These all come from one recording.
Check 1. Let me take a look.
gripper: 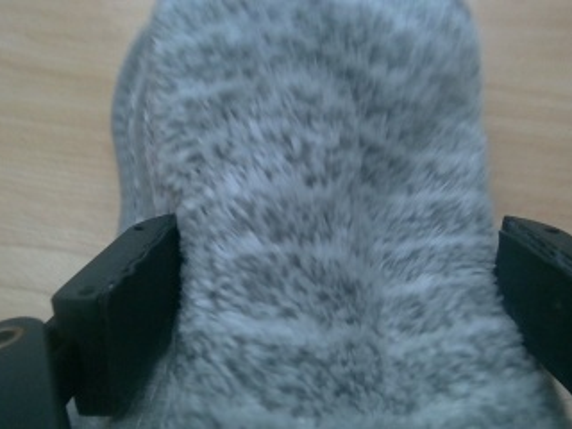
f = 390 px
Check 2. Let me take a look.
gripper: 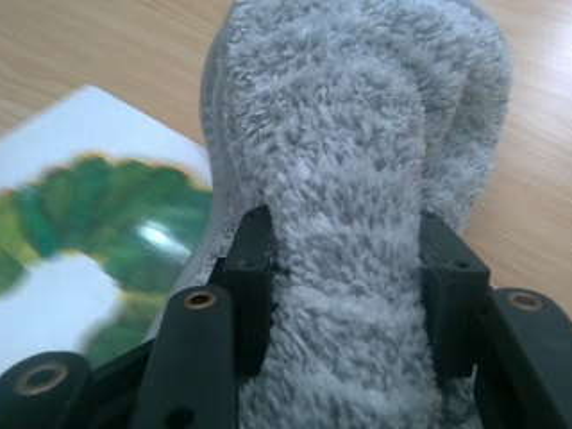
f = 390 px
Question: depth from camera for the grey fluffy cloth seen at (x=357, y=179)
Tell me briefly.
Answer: 7.9 cm.

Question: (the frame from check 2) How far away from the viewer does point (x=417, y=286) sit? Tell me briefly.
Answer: Estimated at 7.5 cm.

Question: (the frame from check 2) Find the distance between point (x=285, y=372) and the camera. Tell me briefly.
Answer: About 6.9 cm.

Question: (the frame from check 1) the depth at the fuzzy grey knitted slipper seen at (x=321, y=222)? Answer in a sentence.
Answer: The camera is 8.7 cm from the fuzzy grey knitted slipper seen at (x=321, y=222).

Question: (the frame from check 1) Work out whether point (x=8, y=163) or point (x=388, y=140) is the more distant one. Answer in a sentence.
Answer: Point (x=8, y=163) is deeper.

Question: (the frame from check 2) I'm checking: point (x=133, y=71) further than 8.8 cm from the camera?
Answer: Yes.

